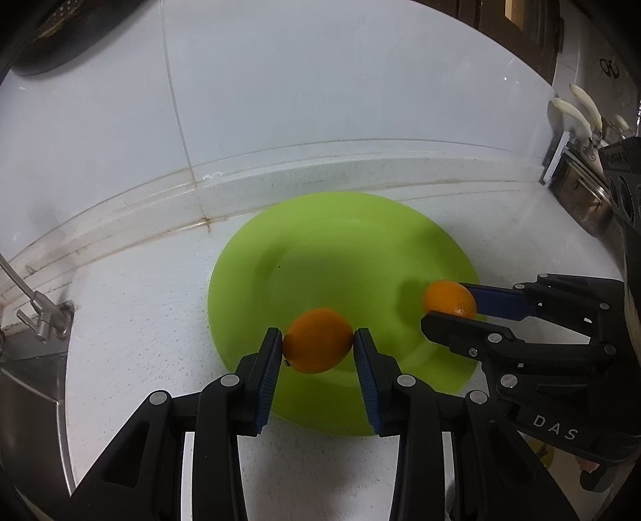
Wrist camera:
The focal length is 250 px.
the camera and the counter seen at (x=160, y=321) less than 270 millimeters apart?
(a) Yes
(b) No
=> (a) Yes
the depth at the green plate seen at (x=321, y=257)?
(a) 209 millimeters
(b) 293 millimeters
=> (a) 209 millimeters
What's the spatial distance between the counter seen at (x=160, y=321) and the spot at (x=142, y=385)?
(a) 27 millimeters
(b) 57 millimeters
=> (b) 57 millimeters
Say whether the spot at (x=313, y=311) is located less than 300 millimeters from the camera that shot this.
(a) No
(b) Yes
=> (b) Yes
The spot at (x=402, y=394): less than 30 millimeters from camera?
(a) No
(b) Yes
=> (a) No
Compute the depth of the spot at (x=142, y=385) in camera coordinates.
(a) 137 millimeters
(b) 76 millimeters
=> (a) 137 millimeters
